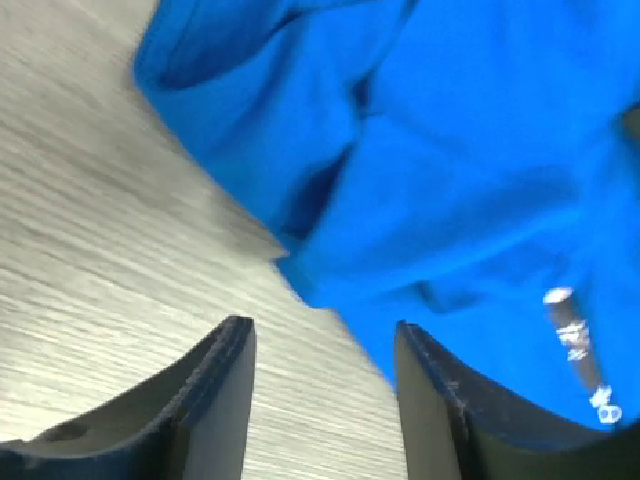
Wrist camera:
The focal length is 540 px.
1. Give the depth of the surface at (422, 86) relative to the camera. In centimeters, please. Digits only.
22.1
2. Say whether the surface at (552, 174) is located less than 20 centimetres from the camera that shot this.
No
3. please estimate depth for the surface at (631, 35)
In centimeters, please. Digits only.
27.6
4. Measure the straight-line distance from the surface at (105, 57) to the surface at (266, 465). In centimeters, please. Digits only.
18.2
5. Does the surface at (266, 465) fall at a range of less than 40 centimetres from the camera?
Yes
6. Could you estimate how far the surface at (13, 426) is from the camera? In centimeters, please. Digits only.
18.4
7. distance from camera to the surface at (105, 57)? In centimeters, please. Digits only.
17.2
